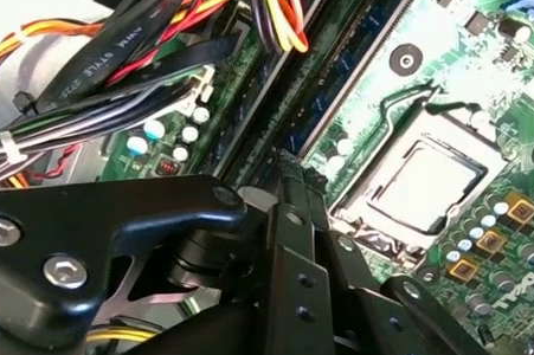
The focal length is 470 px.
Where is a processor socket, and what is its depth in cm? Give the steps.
Position in the image: (437, 165)
Opposite edges: (371, 247), (468, 123)
Size in pixels = sqrt((468 - 371)**2 + (247 - 123)**2) = 157 px
Physical size ~ 6.5 cm
Distance = focal length * physical size / size in pixels = 470 * 6.5 / 157 = 19.5 cm
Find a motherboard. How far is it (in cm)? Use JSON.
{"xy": [458, 102], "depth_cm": 17.7}
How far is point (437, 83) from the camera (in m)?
0.173
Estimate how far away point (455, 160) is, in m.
0.186
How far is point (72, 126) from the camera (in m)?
0.117
